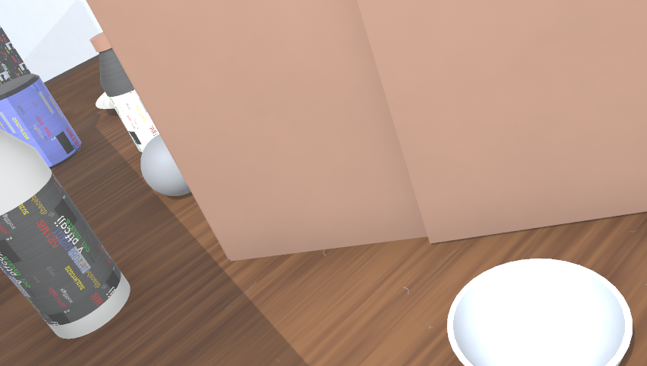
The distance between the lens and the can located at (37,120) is 714 mm.
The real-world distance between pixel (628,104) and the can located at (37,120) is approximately 664 mm.
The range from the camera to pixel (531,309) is 304 mm.
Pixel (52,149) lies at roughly 732 mm from the camera.
